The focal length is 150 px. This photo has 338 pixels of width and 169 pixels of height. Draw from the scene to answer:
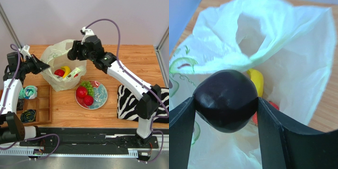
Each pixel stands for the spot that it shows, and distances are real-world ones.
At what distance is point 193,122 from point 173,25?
0.598 metres

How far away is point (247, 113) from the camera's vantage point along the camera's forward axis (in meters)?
0.134

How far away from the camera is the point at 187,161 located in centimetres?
11.0

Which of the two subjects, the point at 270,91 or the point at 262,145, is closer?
the point at 262,145

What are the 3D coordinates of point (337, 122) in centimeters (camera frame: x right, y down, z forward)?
(18.8, 8.7, 38.5)

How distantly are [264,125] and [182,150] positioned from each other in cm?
6.0

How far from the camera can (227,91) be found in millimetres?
129

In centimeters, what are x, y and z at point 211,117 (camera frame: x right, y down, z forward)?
(-3.7, 2.8, 12.7)

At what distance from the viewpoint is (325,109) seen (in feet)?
1.303

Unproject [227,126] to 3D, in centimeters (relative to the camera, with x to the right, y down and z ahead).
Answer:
(-2.3, 3.7, 12.9)

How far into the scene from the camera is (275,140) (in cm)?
8.9

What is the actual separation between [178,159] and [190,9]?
69.1 centimetres

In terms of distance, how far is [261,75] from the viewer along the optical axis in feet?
1.288

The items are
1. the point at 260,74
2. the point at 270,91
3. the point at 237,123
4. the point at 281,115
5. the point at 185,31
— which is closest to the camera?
the point at 281,115

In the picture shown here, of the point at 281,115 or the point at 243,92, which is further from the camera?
the point at 243,92

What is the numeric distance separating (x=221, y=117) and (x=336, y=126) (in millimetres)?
340

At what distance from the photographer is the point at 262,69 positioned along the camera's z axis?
0.459 metres

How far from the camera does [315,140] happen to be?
0.051 meters

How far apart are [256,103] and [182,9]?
636mm

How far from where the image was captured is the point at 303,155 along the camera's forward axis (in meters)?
0.061

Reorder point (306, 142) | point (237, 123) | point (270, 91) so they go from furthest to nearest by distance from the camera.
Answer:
point (270, 91)
point (237, 123)
point (306, 142)

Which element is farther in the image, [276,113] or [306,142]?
[276,113]

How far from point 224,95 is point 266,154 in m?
0.055
